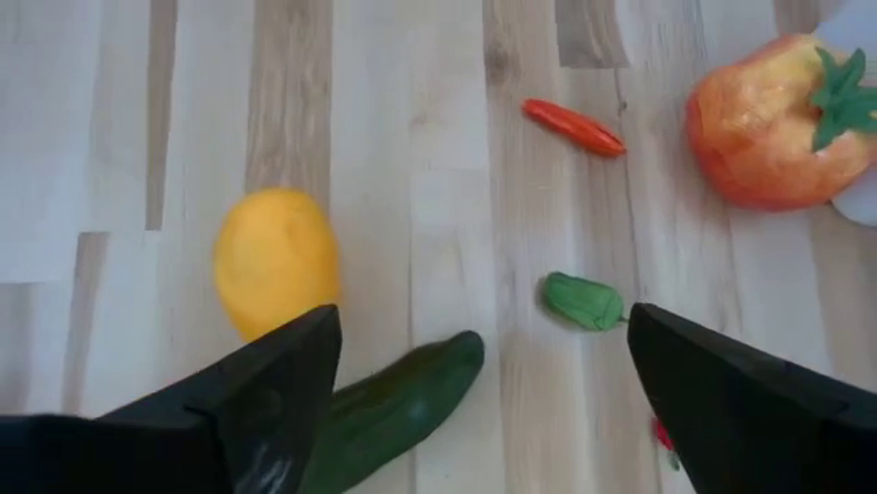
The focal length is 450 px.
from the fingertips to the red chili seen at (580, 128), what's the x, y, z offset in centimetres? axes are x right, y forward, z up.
(6.3, 13.0, 8.4)

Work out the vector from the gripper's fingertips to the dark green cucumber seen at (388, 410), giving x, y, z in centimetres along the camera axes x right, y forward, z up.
(-3.5, 8.7, -5.2)

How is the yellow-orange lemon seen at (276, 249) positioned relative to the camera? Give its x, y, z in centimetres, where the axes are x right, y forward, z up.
(-6.9, 18.5, 0.0)

